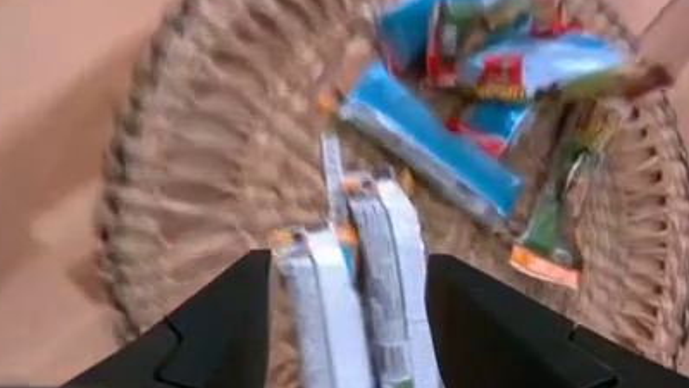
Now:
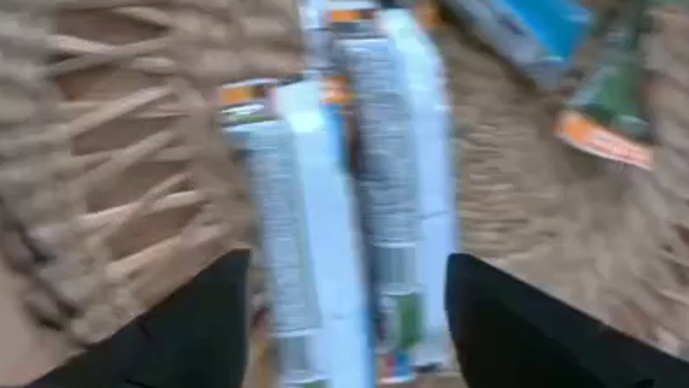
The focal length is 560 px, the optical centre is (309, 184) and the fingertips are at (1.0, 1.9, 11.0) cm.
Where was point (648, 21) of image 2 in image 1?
[568, 182]
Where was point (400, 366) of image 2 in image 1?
out of view
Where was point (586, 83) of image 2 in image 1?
[527, 226]
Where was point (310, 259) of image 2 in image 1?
[331, 351]
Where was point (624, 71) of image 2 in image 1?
[552, 217]
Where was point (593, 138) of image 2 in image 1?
[536, 266]
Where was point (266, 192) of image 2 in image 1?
[300, 304]
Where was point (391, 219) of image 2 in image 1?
[388, 325]
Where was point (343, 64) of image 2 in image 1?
[352, 217]
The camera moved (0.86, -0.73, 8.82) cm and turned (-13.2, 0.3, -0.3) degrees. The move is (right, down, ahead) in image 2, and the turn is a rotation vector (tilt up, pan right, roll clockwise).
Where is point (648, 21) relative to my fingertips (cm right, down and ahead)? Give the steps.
In image 1: (568, 182)
Lens distortion: small
Corrected for the turn = (568, 182) rotated by (13.2, -0.3, 0.3) degrees = (572, 52)
Shift in x = 572 - 648 = -76 px
Pixels from centre = 572 - 309 = 263 px
Depth = (focal length × move right - pixels from centre × move ahead) / shift = (560 × 0.86 - 263 × 8.82) / (-76) = (481.6 - 2319.66) / (-76) = -1838.06 / (-76) = 24.2 cm
Right of the camera ≈ 14.8 cm
Down from the camera ≈ -7.1 cm
Offset = (right, down, depth) - fingertips = (14.8, -7.1, 24.2) - (1.0, 1.9, 11.0) = (13.8, -9.0, 13.2) cm
Between the fingers? no
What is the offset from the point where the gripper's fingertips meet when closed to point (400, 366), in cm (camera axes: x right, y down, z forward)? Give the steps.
In image 1: out of view, so can't triangulate
Depth ≈ 20.9 cm
Right of the camera = (x - centre x) × depth / focal length = (400 - 309) × 20.9 / 560 = 3.4 cm
Down from the camera = (y - centre y) × depth / focal length = (366 - 184) × 20.9 / 560 = 6.8 cm
Offset = (right, down, depth) - fingertips = (3.4, 6.8, 20.9) - (1.0, 1.9, 11.0) = (2.4, 4.9, 9.9) cm
Between the fingers? no
